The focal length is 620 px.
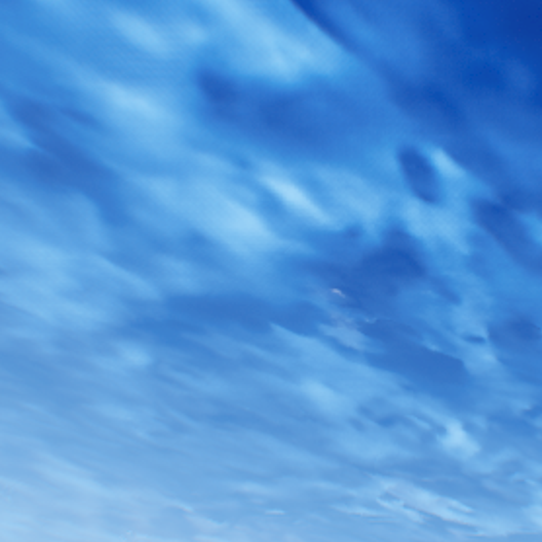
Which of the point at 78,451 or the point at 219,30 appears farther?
the point at 78,451

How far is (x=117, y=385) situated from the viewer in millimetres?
18334

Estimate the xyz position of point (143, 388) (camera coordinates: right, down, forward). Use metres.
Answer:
(-3.42, 3.33, 18.15)

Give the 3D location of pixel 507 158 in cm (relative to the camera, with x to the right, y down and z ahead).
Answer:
(347, -163, 871)

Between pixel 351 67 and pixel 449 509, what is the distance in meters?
16.7

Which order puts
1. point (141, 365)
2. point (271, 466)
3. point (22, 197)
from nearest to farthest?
point (22, 197)
point (141, 365)
point (271, 466)

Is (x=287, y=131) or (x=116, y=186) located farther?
(x=116, y=186)

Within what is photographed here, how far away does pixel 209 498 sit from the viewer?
81.6 feet

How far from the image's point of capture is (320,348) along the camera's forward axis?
14.1 meters

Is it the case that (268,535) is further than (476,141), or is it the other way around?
(268,535)

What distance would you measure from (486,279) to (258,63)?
213 inches

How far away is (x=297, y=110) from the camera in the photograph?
30.1 feet

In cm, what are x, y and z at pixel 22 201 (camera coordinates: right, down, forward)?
(-452, -127, 1271)

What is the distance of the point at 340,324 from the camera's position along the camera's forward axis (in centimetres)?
1316

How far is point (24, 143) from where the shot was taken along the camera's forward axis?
11.4 metres

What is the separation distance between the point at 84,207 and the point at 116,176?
1.29 m

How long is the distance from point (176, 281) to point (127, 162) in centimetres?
320

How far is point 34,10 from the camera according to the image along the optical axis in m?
9.20

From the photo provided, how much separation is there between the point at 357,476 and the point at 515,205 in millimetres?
12882

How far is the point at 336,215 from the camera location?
10.6 meters

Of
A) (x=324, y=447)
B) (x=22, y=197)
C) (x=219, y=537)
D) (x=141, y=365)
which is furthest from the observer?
(x=219, y=537)

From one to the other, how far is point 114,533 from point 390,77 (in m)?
31.0

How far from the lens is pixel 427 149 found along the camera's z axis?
9005mm
